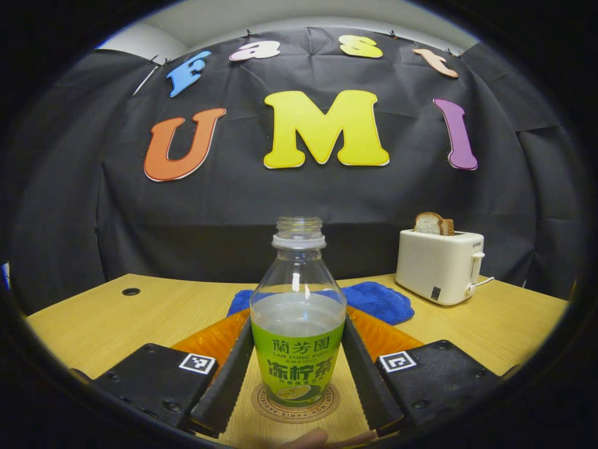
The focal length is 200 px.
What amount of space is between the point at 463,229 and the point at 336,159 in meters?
0.457

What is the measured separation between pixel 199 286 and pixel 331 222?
398mm

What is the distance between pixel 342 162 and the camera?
48.3cm

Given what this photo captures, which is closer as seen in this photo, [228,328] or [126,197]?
[228,328]

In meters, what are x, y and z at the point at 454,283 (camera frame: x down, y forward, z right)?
(0.121, 0.269, 0.288)

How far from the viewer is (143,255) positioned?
1.646ft

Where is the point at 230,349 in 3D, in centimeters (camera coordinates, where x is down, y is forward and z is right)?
(7.3, 8.0, -3.5)

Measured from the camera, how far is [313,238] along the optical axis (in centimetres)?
10.5

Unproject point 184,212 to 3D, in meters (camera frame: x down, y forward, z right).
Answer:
(-0.040, 0.490, -0.318)

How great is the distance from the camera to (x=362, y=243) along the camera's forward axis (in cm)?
49.1

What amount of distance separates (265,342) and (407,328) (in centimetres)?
25.9

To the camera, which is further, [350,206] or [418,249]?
[350,206]

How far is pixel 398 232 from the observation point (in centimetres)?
48.9

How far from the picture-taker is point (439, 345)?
0.200ft

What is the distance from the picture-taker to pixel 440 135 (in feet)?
1.480

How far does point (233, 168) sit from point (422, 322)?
57.6cm

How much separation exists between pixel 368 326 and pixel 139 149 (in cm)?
83.4

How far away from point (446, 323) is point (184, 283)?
0.628 meters

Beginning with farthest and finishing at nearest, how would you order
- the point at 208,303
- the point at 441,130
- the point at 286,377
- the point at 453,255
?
the point at 441,130 → the point at 208,303 → the point at 453,255 → the point at 286,377

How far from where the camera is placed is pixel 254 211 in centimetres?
48.4

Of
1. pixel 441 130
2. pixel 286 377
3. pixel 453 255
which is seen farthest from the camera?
pixel 441 130

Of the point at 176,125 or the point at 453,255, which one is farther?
the point at 176,125

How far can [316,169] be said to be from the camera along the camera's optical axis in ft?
1.596
